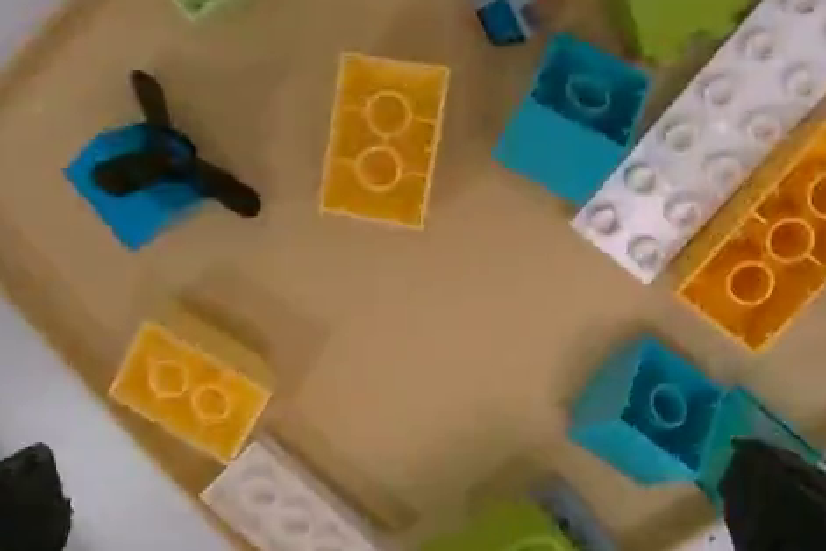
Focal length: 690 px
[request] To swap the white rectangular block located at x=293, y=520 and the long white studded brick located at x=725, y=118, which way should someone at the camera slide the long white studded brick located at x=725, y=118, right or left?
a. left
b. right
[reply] a.
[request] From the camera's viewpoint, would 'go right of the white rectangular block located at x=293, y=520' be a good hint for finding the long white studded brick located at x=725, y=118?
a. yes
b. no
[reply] a.
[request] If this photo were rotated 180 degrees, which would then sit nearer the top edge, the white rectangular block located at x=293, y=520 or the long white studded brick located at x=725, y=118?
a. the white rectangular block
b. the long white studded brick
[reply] a.
